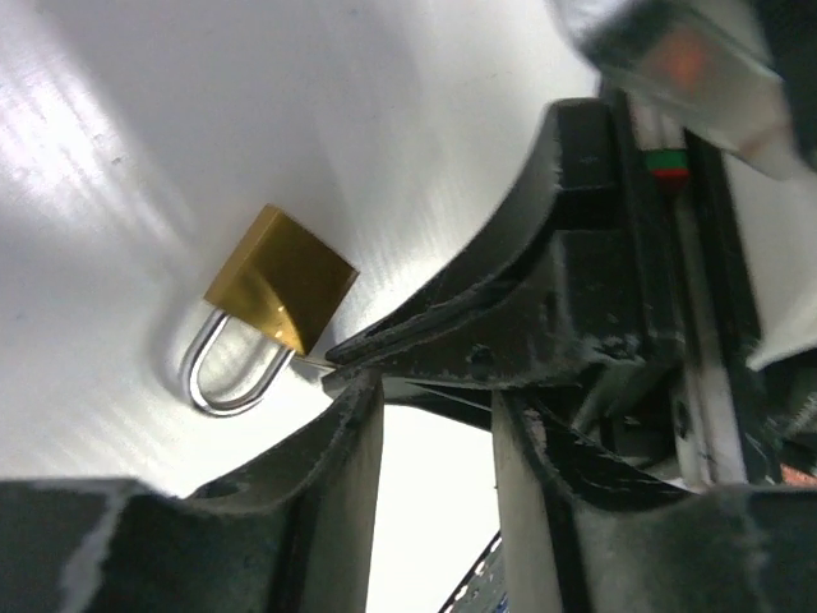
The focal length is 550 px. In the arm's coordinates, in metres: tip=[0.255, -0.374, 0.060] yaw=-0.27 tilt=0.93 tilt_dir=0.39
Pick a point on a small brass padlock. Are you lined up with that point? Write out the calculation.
Small brass padlock: pixel (282, 281)
Where the gripper would land if it went straight down: (387, 355)
Gap right in the picture ≈ -0.020 m
Gap up in the picture ≈ 0.023 m
Picture right, in the arm's axes = (cos(yaw), sin(yaw)) = (cos(-0.27), sin(-0.27)) = (0.964, -0.267)
Picture up, in the arm's axes = (-sin(yaw), cos(yaw)) = (0.267, 0.964)
Move = gap right × picture right + gap up × picture up = -0.020 × (0.964, -0.267) + 0.023 × (0.267, 0.964) = (-0.013, 0.028) m
Target = tip + move = (0.255, -0.374) + (-0.013, 0.028) = (0.242, -0.346) m
Length of the move = √((-0.013)² + 0.028²) = 0.031 m
Lined up (within 0.02 m)? 0.031 ≥ 0.02, so no
